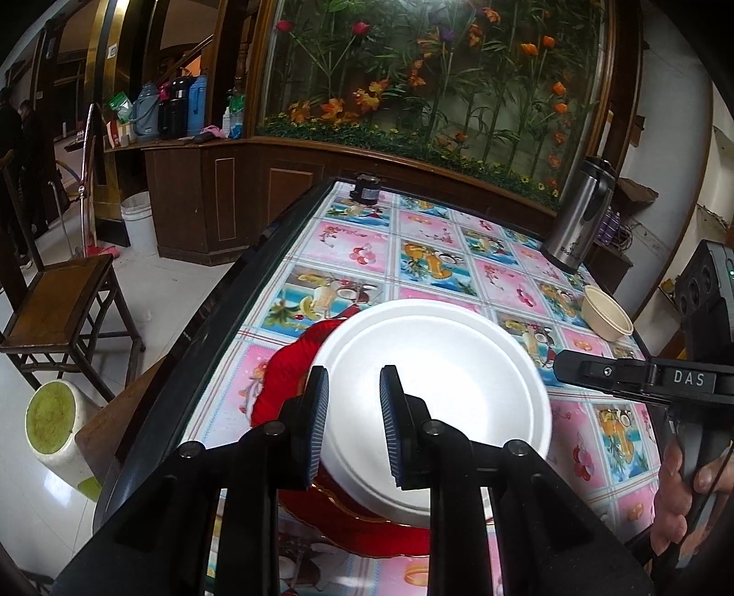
Along the optical axis, the small dark jar located at 367,188 lies beyond the table located at 427,257 by 11.6 cm.
Along the optical axis, the steel thermos located at 578,216 lies beyond the white plate located at 441,394 by 32.5 cm.
Along the optical axis, the spot at 330,165 lies beyond the spot at 572,185 by 74.9 cm.
Along the optical axis, the spot at 325,120 lies beyond the spot at 358,204 by 56.7 cm.
Along the optical axis, the spot at 464,278 lies beyond the spot at 419,408 by 34.3 cm.
